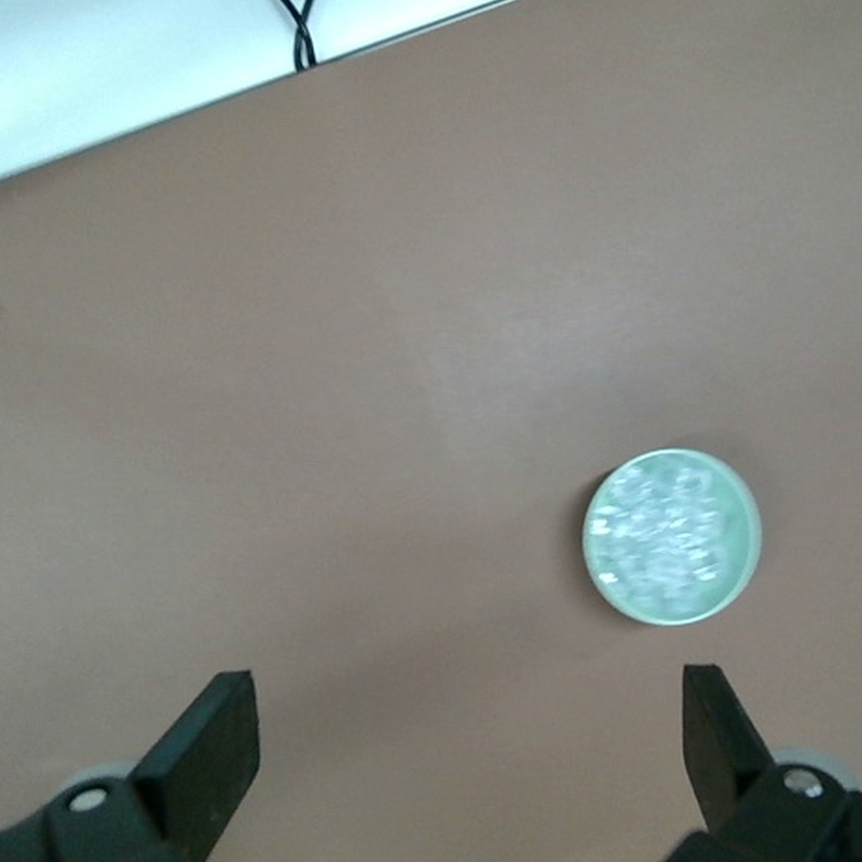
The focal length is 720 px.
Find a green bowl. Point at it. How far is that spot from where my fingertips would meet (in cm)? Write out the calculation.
Where the fingertips would meet: pixel (471, 680), depth ≈ 16.4 cm
Green bowl: pixel (670, 540), depth ≈ 56.5 cm
Forward = object depth − fingertip depth = 56.5 − 16.4 = 40.1 cm
Right of the fingertips ≈ 12.9 cm
Down from the fingertips ≈ 3.6 cm
Straight-line distance = √(forward² + right² + down²) = √(40.1² + 12.9² + 3.6²) = 42.3 cm
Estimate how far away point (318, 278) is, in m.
0.586
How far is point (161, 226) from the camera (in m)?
0.576
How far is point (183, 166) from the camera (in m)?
0.579
